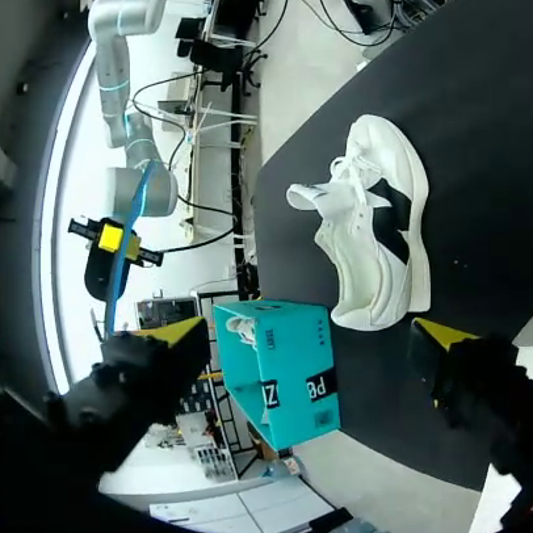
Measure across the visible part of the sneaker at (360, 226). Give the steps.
Actual size ≈ 14.8 cm
Edges: (316, 243), (425, 203)
Size in the image = √((425 − 316)² + (243 − 203)²) = 116 px
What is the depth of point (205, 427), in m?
2.382
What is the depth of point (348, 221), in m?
0.313
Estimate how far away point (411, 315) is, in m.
0.357
